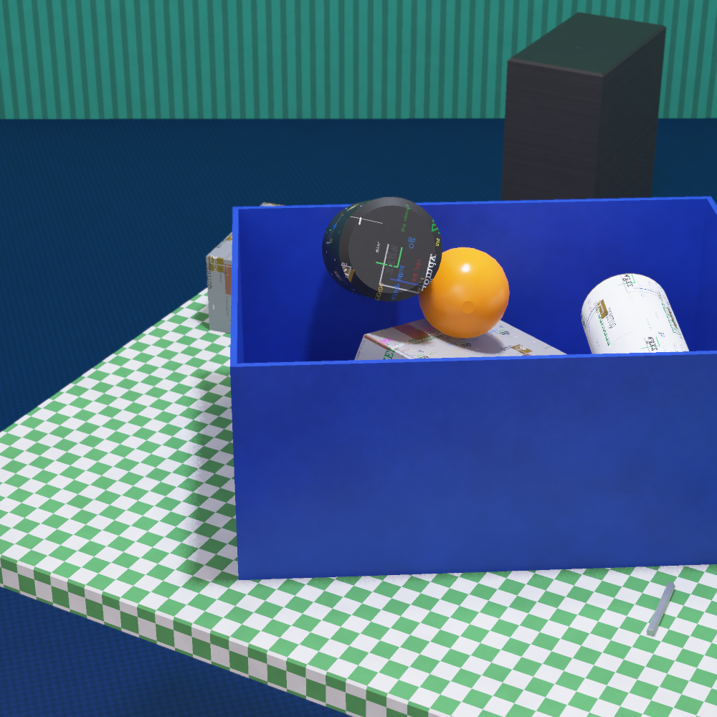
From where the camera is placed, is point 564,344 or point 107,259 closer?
point 564,344

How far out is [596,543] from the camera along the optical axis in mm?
1177

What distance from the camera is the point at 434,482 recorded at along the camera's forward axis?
1145 mm

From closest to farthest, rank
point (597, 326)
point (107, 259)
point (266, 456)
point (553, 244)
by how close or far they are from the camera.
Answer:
point (266, 456) < point (597, 326) < point (553, 244) < point (107, 259)

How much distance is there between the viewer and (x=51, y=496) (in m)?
1.267

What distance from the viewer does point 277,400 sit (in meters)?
1.107

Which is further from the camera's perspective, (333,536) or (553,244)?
(553,244)

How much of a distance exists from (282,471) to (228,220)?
252.6 centimetres

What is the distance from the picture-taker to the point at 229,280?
4.830 ft

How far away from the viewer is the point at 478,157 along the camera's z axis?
3.942 meters

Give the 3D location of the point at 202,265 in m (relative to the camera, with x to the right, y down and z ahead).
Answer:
(-0.317, -0.189, 3.423)

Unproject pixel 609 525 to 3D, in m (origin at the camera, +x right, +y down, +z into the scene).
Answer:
(0.175, 0.116, 1.171)

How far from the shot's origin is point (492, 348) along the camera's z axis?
4.126ft

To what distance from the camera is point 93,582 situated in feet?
3.845

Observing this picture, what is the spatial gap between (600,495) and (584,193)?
1.656m

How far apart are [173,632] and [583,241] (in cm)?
46.2

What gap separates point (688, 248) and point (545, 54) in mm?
1441

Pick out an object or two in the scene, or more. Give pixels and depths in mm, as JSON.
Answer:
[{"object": "jar", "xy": [383, 249], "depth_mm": 1168}]
